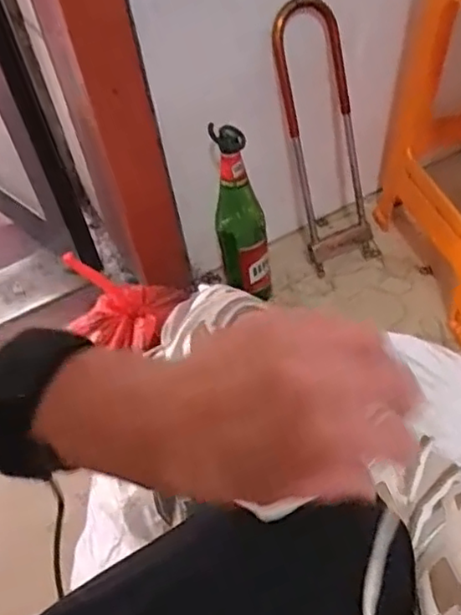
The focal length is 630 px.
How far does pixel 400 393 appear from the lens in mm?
253

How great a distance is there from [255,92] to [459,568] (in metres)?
0.692

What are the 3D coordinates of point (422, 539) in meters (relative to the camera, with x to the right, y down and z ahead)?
(0.159, 0.193, 0.494)

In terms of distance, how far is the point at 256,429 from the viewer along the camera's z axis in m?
0.226

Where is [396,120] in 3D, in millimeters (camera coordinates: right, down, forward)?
(286, -314, 1075)

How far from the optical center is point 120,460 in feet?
0.774

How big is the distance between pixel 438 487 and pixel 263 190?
2.028 feet

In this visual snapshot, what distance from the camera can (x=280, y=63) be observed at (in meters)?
0.888

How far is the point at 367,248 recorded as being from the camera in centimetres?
99.8

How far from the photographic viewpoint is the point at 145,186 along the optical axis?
1.053 metres

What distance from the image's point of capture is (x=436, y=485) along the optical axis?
1.683ft

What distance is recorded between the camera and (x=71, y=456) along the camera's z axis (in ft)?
0.767

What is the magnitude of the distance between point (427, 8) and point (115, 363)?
844mm

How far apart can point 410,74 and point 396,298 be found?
35.0cm

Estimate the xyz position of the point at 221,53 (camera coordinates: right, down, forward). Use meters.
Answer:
(-0.007, -0.335, 0.883)

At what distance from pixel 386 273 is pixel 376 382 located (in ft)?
2.498

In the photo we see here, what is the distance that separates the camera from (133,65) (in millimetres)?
802
